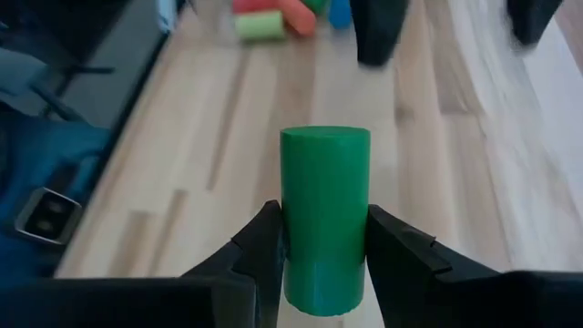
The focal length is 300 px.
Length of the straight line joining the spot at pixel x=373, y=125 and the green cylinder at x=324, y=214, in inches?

9.0

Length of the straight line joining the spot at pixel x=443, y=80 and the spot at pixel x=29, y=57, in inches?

33.6

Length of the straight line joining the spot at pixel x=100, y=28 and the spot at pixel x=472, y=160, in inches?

101.8

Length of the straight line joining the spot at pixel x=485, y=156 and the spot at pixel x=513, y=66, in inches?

4.6

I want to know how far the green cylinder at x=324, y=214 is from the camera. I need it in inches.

3.5

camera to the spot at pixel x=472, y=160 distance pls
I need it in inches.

10.3

